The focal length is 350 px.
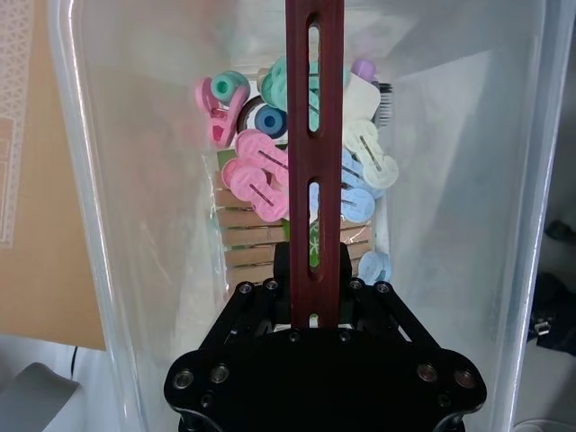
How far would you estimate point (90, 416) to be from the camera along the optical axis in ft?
1.912

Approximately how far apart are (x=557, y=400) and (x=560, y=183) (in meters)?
0.733

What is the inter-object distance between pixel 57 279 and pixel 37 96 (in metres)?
0.242

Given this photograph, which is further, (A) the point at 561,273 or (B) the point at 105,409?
(A) the point at 561,273

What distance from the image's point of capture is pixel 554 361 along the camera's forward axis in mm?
1147

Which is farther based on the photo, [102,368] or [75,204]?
[102,368]

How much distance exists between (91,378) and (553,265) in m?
1.288

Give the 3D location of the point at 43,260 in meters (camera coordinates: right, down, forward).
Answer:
(-0.332, 0.061, 0.479)

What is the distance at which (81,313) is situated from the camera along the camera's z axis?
50.2 centimetres

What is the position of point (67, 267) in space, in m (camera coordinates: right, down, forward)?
(-0.302, 0.071, 0.484)

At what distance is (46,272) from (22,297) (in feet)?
0.171

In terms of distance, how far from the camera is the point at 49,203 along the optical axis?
461 mm

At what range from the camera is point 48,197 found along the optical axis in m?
0.459

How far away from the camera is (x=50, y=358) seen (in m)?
0.645

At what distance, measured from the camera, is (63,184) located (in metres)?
0.457

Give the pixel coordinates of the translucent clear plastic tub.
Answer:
(136, 180)

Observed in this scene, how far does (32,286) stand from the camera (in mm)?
487

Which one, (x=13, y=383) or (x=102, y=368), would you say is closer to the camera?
(x=13, y=383)
